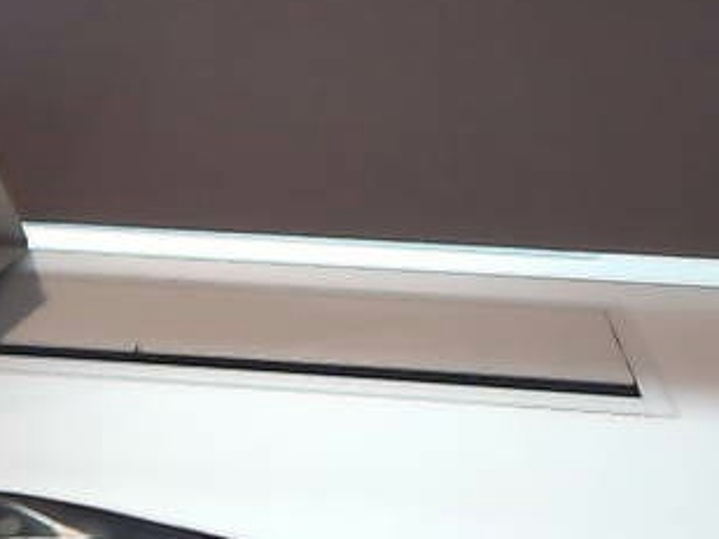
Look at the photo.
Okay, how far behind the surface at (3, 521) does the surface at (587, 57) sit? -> My estimate is 9.9 inches.
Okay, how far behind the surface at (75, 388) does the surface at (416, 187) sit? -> My estimate is 5.0 inches.
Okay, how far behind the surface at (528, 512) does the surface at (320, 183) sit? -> My estimate is 7.2 inches.
